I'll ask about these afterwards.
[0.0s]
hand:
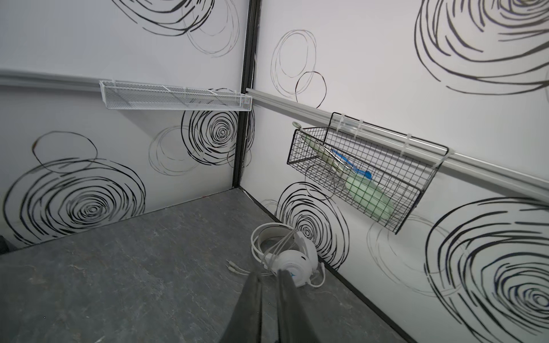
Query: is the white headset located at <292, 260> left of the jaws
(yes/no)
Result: No.
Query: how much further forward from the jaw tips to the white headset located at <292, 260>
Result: 29 cm.
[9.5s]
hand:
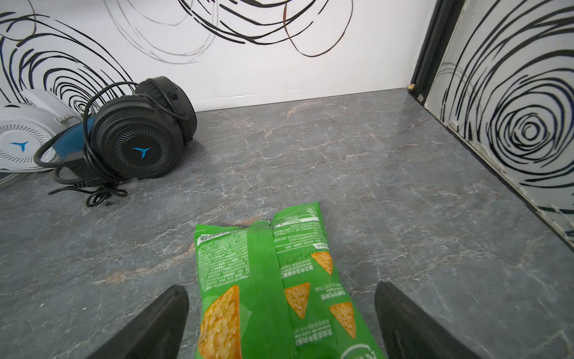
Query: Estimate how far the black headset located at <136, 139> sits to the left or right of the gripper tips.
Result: Left by 18 cm.
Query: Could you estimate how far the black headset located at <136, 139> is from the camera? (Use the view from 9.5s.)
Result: 25 cm.
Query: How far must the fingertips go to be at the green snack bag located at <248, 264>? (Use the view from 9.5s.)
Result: 6 cm.
